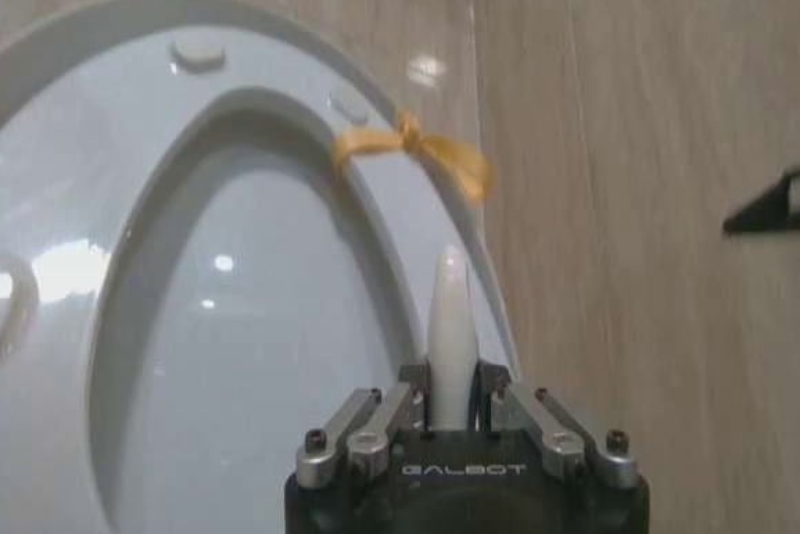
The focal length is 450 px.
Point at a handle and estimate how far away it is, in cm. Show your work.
Location: (447, 337)
Opposite edges: (427, 338), (477, 338)
Apparent span = 477 − 427 = 50 px
Physical span ≈ 2.1 cm
Distance from the camera = focal length × physical span / apparent span = 450 × 2.1 / 50 = 18.9 cm
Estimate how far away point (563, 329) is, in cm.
75.7
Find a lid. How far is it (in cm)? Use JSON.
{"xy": [114, 175], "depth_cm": 27.8}
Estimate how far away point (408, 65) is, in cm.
90.3
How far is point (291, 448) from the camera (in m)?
0.319
